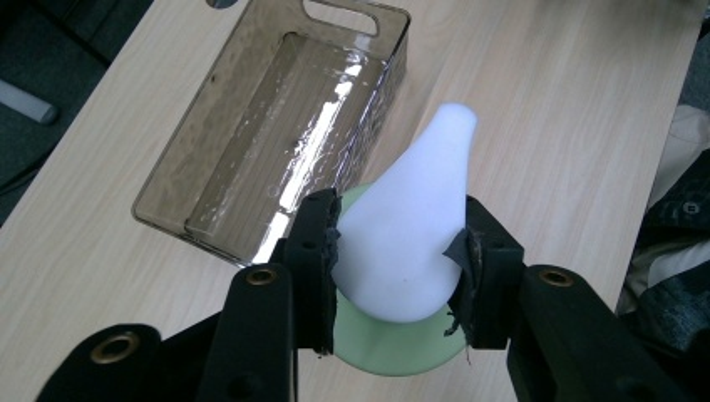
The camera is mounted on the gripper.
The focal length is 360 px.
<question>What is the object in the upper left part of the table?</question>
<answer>It is a see-through, smoky brown plastic bin with a handle cutout.</answer>
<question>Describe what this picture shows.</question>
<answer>A black two-fingered gripper holds a smooth white teardrop-shaped object above a round green item, with a see-through brownish bin nearby on a table.</answer>
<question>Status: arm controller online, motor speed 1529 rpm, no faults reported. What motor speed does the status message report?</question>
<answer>1529 rpm</answer>
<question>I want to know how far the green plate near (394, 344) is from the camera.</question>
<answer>About 139 mm.</answer>
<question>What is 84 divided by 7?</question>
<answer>84 divided by 7 is 12.</answer>
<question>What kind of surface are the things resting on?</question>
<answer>They are on a light table with a wood-grain look.</answer>
